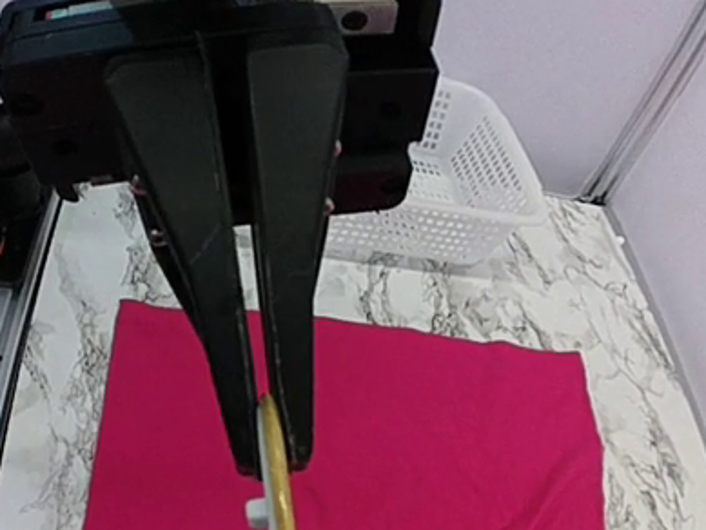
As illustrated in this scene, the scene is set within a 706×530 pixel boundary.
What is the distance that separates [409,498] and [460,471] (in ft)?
0.184

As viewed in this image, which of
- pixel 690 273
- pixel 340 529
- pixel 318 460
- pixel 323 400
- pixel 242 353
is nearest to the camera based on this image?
pixel 242 353

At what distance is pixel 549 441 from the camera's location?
1.829 ft

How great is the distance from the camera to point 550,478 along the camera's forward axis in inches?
20.91

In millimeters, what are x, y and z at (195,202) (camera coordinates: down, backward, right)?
(-11, -104, -27)

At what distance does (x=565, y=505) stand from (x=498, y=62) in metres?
0.529

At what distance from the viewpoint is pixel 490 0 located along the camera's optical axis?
693mm

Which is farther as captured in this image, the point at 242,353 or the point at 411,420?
the point at 411,420

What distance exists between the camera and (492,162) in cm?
71.9

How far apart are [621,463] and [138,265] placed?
1.670 ft

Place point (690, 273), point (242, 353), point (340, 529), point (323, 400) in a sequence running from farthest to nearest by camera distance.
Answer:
point (690, 273), point (323, 400), point (340, 529), point (242, 353)

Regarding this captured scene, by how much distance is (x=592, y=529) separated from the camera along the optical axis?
508mm

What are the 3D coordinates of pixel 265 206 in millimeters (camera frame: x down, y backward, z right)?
(-10, -105, -15)

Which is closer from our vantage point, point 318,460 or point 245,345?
point 245,345

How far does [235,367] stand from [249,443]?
0.013 meters

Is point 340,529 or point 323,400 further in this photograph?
point 323,400

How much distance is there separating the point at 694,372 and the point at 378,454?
0.451 meters

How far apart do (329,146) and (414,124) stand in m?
0.051

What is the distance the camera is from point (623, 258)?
79.9 centimetres

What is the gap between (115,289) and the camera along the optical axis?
527 millimetres

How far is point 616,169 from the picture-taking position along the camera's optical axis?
0.878m

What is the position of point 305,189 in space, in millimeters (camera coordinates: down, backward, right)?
(-13, -107, -8)

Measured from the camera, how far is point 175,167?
0.343 feet
